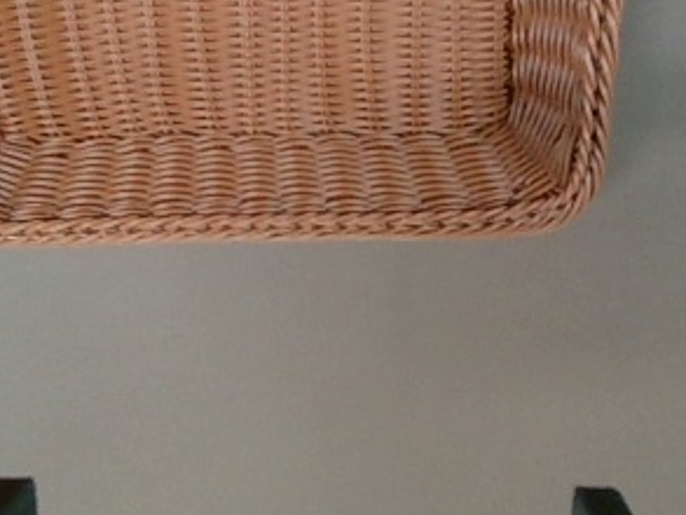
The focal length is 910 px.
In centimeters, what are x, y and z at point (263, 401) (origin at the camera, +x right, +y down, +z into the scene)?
(-4.8, 8.6, 55.9)

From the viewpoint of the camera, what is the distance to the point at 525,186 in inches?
17.71

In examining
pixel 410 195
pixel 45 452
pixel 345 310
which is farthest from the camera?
pixel 45 452

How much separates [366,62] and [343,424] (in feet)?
0.75

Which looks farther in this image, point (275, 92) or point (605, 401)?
point (605, 401)

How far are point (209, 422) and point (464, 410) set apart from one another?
157 mm

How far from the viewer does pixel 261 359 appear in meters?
0.55

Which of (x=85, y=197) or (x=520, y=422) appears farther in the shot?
(x=520, y=422)

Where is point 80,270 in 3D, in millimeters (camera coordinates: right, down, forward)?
(-148, 7, 519)

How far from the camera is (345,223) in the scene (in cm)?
44.2

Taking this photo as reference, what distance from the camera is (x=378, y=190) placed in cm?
45.4

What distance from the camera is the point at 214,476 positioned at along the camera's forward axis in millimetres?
582

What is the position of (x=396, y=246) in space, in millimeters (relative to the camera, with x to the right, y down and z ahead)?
(31, -7, 518)

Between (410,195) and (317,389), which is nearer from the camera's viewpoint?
(410,195)

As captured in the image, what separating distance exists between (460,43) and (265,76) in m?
0.10

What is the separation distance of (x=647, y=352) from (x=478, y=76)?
209 millimetres

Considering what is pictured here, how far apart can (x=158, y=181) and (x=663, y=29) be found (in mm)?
275

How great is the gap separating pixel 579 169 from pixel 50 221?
0.836 feet

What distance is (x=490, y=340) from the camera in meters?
0.55

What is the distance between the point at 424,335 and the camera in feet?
1.78

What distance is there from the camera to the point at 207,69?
18.23 inches

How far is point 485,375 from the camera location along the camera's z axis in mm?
556

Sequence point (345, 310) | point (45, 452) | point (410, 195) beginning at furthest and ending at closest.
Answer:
point (45, 452) → point (345, 310) → point (410, 195)
